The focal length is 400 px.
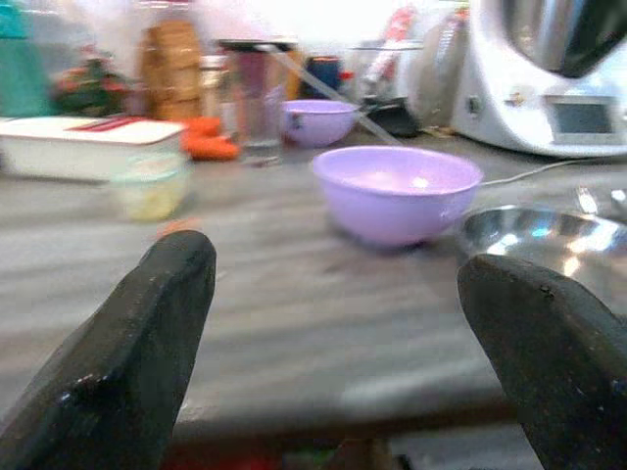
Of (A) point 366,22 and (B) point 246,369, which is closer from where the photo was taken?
(B) point 246,369

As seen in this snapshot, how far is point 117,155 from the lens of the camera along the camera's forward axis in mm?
463

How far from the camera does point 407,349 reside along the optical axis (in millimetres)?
241

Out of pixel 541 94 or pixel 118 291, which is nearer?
pixel 118 291

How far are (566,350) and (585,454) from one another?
16mm

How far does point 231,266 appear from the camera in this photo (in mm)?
321

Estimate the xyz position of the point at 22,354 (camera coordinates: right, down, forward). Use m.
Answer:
(-0.171, 0.069, 0.229)

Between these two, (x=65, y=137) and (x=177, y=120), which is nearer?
(x=65, y=137)

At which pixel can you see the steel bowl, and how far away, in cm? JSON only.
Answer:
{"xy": [549, 236], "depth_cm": 34.4}

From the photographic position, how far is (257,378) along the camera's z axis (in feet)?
0.715

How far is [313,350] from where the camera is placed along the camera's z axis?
23.8 centimetres

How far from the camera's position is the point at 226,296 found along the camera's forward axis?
286 mm

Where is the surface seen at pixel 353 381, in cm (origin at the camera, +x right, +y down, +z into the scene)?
(1.9, 8.0, 21.8)

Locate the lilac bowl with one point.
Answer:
(397, 191)

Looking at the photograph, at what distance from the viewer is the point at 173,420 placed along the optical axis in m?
0.078

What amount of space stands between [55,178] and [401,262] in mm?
447

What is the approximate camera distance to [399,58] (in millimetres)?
764

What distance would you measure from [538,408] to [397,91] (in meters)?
0.788

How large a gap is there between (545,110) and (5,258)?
28.20 inches
